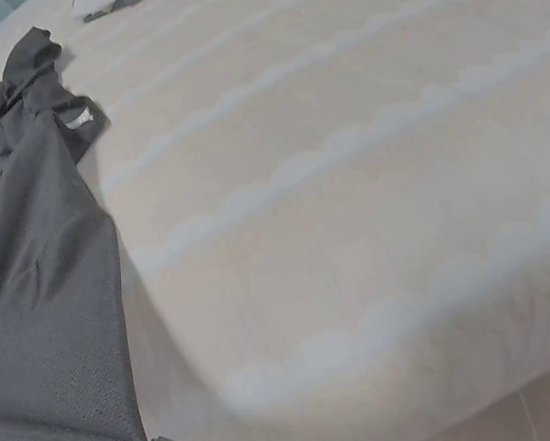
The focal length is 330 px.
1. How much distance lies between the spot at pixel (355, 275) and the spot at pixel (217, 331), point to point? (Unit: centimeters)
It comes to 5.8 centimeters.
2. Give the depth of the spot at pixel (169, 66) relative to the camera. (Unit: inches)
9.6 inches, roughly.
